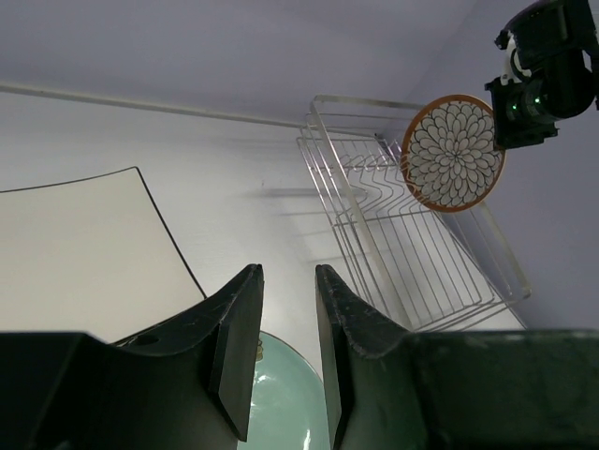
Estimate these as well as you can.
### How far is the rack at [402, 248] from where the picture was taken? Measure in centimeters.
74.3

### Checking: how far is point [194, 32] from my camera right now? Measure in centimeters.
63.0

### Order point [184, 160] and point [215, 262] by distance to the camera: which is closest?
point [215, 262]

### Estimate the extra distance from the camera to point [135, 244] compared with point [249, 364]. Measure in centimeters.
29.9

### Point [314, 41] — depth? Measure in centimeters.
74.8

### Let me check the distance from point [135, 244] to point [194, 32]. Measure in centimeters.
42.0

